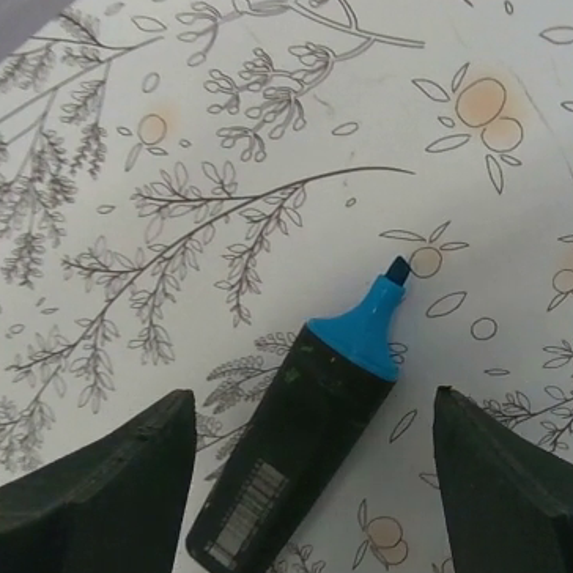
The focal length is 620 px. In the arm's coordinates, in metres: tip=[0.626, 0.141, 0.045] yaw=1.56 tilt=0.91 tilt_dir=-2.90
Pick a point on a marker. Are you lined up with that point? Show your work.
Marker: pixel (331, 383)
Where the gripper would land, going straight down: (320, 403)
Offset right in the picture ~ 0.003 m
Offset up in the picture ~ 0.005 m
Picture right, in the arm's axes = (cos(yaw), sin(yaw)) = (cos(1.56), sin(1.56)) = (0.011, 1.000)
Picture up, in the arm's axes = (-sin(yaw), cos(yaw)) = (-1.000, 0.011)
Move = offset right * picture right + offset up * picture up = 0.003 * (0.011, 1.000) + 0.005 * (-1.000, 0.011) = (-0.005, 0.003) m
Goal = tip + move = (0.626, 0.141) + (-0.005, 0.003) = (0.621, 0.144) m
Distance to move = sqrt((-0.005)**2 + 0.003**2) = 0.006 m
Lined up (within 0.02 m)? 0.006 < 0.02, so yes
